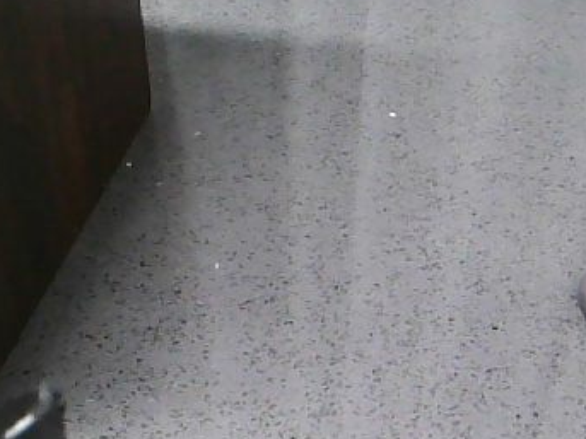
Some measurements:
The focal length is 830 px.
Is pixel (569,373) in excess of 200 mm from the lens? yes
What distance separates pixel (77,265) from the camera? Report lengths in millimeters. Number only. 398
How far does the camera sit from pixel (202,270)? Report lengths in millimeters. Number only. 396
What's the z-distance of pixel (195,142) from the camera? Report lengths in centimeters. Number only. 47.4
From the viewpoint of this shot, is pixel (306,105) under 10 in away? no
